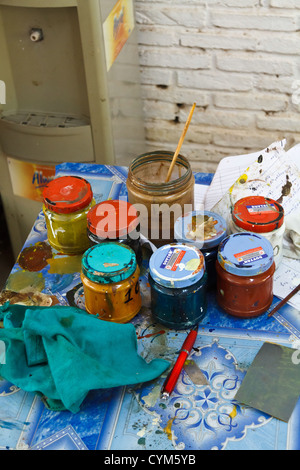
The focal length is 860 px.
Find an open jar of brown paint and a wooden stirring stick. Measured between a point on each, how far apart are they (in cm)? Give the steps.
Open jar of brown paint: at (160, 193), depth: about 119.7 cm
Wooden stirring stick: at (180, 142), depth: about 121.9 cm
Gap in the image plane: about 7.9 cm
Depth gap = 121.9 - 119.7 = 2.2 cm
Total distance = sqrt(gap in the image plane^2 + depth gap^2) = sqrt(7.9^2 + 2.2^2) = 8.2 cm
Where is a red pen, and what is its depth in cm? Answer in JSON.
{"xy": [179, 364], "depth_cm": 109.3}
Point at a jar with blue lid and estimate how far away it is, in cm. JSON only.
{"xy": [245, 274], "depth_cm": 111.9}
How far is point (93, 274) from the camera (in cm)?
112.0
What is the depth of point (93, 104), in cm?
158.6
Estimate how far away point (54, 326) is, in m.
1.083
